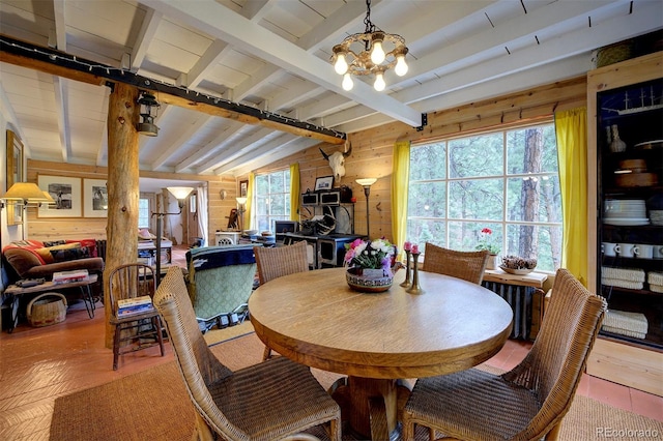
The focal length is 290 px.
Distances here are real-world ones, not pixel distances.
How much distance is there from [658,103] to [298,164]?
4722 millimetres

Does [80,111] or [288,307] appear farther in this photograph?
[80,111]

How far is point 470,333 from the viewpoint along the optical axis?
3.52 ft

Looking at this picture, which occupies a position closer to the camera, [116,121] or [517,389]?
[517,389]

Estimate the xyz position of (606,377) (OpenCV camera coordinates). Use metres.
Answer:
(2.06, 1.18, 2.14)

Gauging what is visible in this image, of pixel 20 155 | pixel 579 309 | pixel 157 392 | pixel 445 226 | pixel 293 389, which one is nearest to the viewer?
pixel 579 309

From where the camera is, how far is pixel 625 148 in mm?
2164

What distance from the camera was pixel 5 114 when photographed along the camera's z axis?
350cm

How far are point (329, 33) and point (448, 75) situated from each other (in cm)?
147

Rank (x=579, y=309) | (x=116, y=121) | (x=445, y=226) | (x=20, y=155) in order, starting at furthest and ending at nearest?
(x=20, y=155), (x=445, y=226), (x=116, y=121), (x=579, y=309)

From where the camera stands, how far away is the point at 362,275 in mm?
1598

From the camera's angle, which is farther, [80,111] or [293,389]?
[80,111]

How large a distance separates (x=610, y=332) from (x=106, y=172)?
883 centimetres

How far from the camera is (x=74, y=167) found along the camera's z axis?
621 cm

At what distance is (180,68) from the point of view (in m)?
2.84

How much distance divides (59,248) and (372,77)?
4803 millimetres

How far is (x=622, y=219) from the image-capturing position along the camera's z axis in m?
2.17

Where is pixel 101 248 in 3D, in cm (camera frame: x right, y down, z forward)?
(-388, 48, 481)

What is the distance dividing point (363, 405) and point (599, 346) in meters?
1.99

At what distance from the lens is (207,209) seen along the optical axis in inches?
302

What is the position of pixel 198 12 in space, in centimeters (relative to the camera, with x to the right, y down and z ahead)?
(-78, -122, 168)

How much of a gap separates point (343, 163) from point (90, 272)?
389 cm

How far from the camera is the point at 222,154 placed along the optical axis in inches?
244
